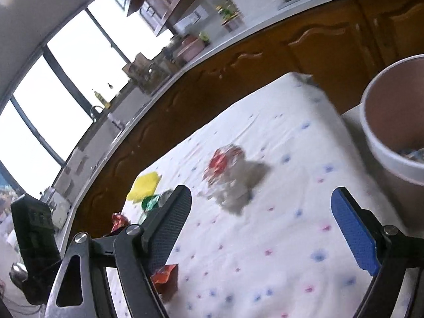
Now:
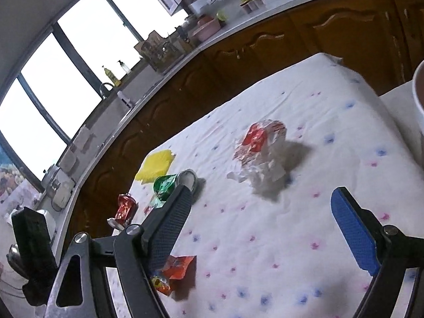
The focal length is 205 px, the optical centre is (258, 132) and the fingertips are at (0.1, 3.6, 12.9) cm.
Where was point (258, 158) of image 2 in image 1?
[222, 179]
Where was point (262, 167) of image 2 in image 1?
[225, 187]
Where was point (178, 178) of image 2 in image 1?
[161, 197]
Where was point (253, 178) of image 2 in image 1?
[217, 196]
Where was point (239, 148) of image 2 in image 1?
[206, 170]
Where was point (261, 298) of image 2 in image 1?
[226, 297]
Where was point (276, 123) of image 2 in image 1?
[234, 148]
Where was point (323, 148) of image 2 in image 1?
[280, 167]
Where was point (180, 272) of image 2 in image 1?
[164, 278]
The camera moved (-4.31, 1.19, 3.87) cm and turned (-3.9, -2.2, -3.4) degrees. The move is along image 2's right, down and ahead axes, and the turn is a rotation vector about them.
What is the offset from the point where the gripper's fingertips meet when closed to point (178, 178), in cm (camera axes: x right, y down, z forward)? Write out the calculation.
Match in image 1: (161, 197)
Lens distortion: too large to triangulate
Estimated depth: about 31.5 cm
Right of the camera: about -13.3 cm
Down from the camera: about 7.7 cm
Offset = (right, down, depth) - fingertips = (-13.3, 7.7, 31.5) - (0.1, 3.6, 12.9) = (-13.4, 4.1, 18.6) cm
Between the fingers? no
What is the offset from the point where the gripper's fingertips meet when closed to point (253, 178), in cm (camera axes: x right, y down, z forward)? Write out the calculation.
Match in image 1: (217, 196)
Lens distortion: too large to triangulate
Estimated depth: about 23.7 cm
Right of the camera: about -0.7 cm
Down from the camera: about 5.5 cm
Offset = (right, down, depth) - fingertips = (-0.7, 5.5, 23.7) - (0.1, 3.6, 12.9) = (-0.8, 1.9, 10.8) cm
Between the fingers? no
